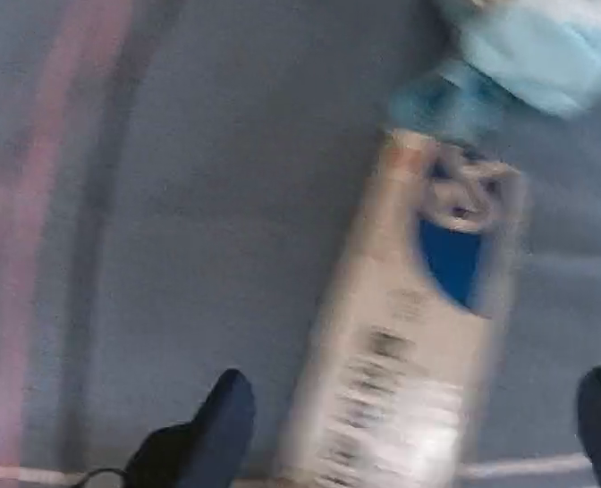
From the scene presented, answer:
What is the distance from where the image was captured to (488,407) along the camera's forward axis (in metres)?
0.171

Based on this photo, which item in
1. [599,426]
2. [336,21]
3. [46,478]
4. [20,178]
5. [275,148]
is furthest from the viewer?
[336,21]

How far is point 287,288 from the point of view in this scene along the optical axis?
0.172 m

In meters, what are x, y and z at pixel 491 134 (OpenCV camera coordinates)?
(0.077, -0.045, 0.210)

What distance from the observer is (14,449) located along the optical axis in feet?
0.454

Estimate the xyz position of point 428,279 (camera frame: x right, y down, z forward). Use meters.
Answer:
(0.037, 0.010, 0.158)

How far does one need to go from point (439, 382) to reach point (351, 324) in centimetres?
3.0

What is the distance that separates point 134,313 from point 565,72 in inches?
7.14

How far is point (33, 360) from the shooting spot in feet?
0.486

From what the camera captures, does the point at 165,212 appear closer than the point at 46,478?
No

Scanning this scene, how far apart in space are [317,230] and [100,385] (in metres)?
0.085

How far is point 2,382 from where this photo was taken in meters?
0.144

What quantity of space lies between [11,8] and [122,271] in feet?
0.403

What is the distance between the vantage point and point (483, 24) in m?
0.176

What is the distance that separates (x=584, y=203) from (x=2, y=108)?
0.233 meters

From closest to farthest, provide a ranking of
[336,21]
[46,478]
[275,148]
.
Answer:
[46,478] → [275,148] → [336,21]

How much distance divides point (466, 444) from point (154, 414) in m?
0.099

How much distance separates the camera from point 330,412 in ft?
0.484

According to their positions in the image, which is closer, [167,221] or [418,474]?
[418,474]

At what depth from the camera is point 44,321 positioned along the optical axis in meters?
0.153

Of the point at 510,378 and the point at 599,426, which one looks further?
the point at 510,378

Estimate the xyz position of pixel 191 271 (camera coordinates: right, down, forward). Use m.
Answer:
(-0.034, 0.008, 0.168)

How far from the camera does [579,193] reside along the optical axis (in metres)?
0.211
